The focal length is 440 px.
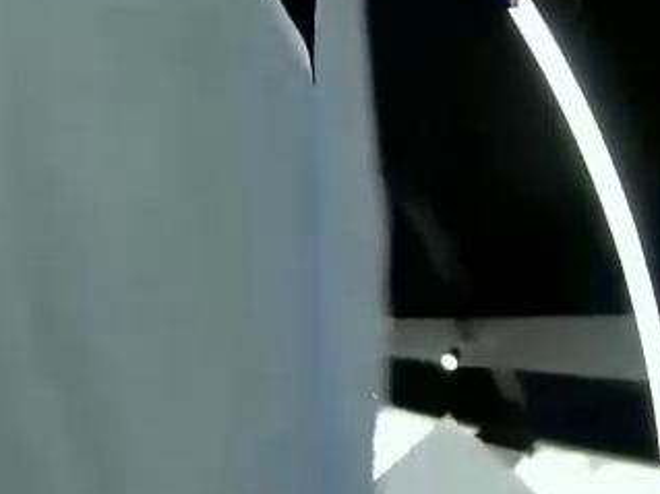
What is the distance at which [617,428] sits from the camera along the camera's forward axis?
2507mm

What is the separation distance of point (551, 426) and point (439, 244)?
5.926ft

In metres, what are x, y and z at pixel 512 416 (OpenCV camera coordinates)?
(1.614, 1.453, 3.408)

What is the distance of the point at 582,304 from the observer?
90.72 inches

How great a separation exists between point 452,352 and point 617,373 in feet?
4.783

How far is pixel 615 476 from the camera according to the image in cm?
231.8

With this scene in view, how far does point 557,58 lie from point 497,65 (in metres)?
0.667

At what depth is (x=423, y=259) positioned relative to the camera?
3.293 metres

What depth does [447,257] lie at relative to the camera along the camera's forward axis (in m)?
3.088

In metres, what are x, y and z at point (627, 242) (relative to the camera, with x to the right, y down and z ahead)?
(1.295, -0.082, 1.609)

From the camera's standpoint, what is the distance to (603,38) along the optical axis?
1.668 m

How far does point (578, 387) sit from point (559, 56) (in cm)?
236.7

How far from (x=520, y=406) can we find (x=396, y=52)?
2.928 metres

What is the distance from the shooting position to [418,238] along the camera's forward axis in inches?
127.15

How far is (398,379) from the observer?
4577mm

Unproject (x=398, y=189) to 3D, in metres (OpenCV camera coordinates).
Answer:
(0.487, -0.429, 3.145)

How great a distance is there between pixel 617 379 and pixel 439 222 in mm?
1621

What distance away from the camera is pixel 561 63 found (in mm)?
1461
